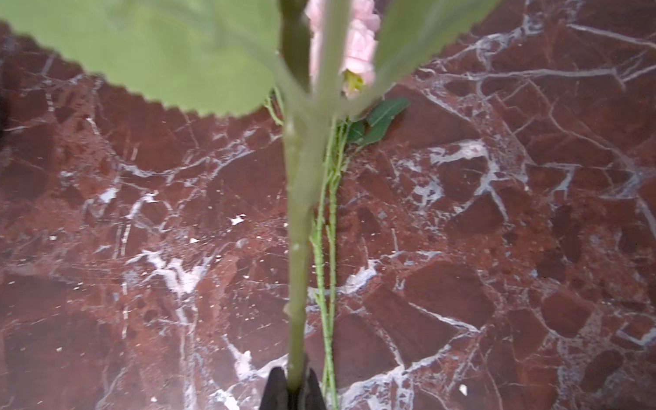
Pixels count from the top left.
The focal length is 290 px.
Looking through the camera, pixel <324, 310> is about 10.7 in away.
Seen from the camera, pixel <435, 383> lies at a depth of 10.2 in.
Relative to the camera, pixel <626, 129> sits at a depth of 12.0 in.
The depth of pixel <193, 195> is 12.0 in.
